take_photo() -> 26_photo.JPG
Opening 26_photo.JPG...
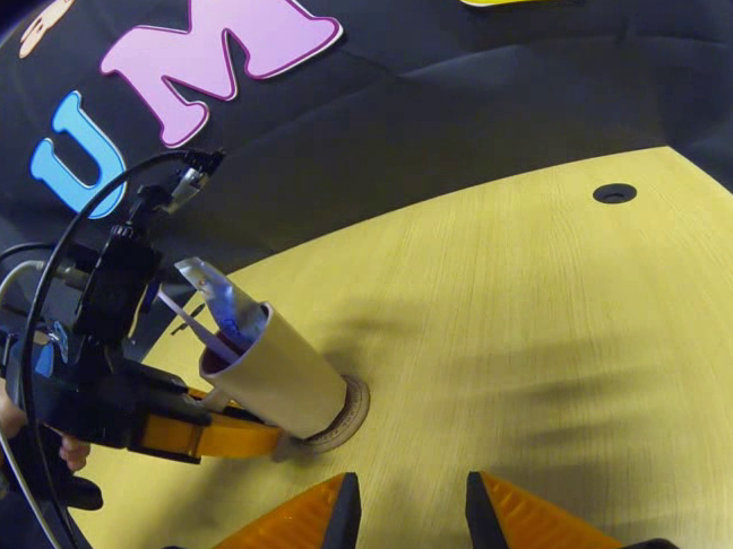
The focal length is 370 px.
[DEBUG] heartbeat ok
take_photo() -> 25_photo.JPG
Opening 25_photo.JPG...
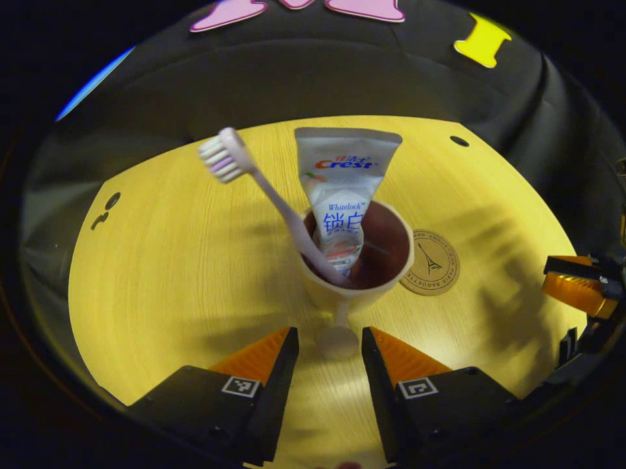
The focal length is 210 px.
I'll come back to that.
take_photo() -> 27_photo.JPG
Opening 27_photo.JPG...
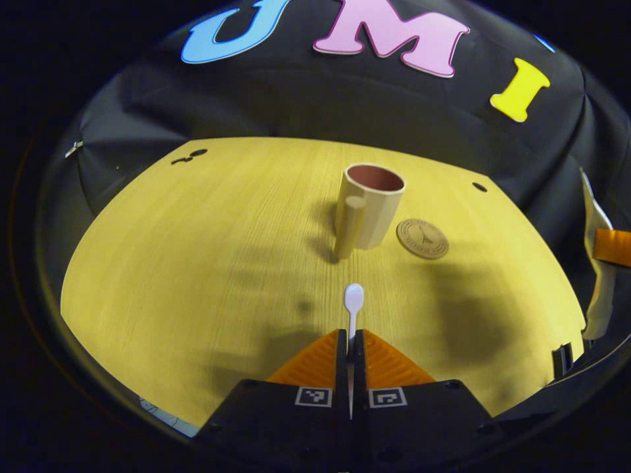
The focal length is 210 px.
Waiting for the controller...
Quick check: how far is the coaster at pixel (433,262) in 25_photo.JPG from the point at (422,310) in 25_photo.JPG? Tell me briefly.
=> 6.6 centimetres or so.
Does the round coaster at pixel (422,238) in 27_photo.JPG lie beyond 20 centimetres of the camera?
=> Yes.
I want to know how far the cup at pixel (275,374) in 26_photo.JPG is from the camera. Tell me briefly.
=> That's 24.1 centimetres.
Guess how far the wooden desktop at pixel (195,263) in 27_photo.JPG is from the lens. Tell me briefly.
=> About 24.3 centimetres from the camera.
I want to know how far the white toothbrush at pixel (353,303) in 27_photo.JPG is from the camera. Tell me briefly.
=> Roughly 13.7 centimetres from the viewpoint.
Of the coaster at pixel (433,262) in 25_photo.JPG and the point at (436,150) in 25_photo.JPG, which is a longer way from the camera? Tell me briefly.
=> The point at (436,150) in 25_photo.JPG, by depth.
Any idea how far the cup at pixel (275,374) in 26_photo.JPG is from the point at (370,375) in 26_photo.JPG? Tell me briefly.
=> I'd say 9.9 centimetres.
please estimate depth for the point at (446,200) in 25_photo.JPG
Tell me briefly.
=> Its depth is about 26.3 centimetres.
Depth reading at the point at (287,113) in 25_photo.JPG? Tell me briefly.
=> Maybe 37.1 centimetres.
